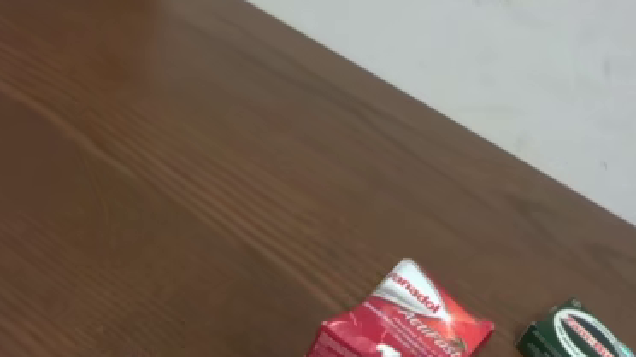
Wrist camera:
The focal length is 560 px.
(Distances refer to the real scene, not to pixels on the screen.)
point-to-point distance pixel column 296, row 168–pixel column 276, row 115: 77 millimetres
pixel column 296, row 168 depth from viewpoint: 452 millimetres
sensor-to-pixel column 539, row 304 distance: 404 millimetres
pixel column 276, row 115 range from camera: 509 millimetres
pixel column 423, row 183 camera distance: 495 millimetres
camera-to-pixel column 322, row 41 distance: 680 millimetres
pixel column 501, row 195 depth value: 525 millimetres
pixel column 566, row 21 distance from lens: 530 millimetres
